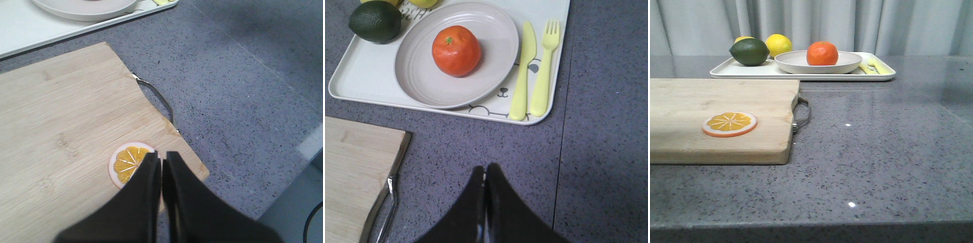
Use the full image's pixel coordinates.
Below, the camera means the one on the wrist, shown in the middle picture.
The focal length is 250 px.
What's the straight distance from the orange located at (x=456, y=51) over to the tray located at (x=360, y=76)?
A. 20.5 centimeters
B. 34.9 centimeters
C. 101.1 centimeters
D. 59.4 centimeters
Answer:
A. 20.5 centimeters
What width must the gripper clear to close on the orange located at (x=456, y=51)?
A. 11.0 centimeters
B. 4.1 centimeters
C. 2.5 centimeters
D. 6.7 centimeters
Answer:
D. 6.7 centimeters
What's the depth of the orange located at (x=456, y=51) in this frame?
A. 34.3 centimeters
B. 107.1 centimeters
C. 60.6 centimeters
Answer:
A. 34.3 centimeters
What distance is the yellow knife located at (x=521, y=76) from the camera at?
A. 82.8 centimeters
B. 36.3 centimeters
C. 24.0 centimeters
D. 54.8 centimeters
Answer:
B. 36.3 centimeters
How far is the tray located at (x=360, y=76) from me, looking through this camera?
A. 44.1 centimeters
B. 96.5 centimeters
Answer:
A. 44.1 centimeters
